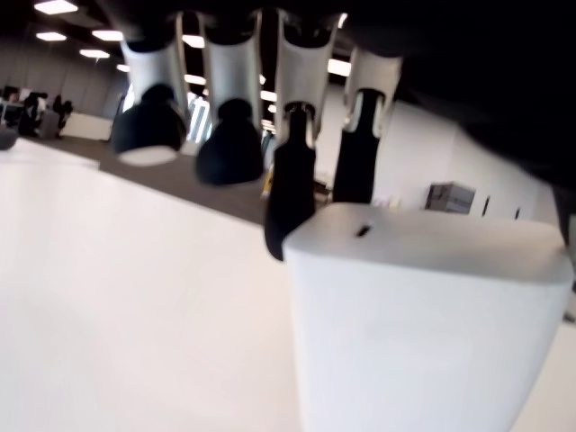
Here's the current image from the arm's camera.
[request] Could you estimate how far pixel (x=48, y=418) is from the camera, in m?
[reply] The depth is 0.094 m.
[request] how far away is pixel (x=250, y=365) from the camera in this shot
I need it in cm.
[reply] Close to 19.2 cm.
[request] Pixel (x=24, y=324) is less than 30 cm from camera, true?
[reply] Yes
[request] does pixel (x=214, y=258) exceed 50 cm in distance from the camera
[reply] No
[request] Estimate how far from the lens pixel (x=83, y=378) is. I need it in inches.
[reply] About 5.0 in.
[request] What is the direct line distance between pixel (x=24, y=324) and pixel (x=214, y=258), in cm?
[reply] Approximately 23.3 cm.
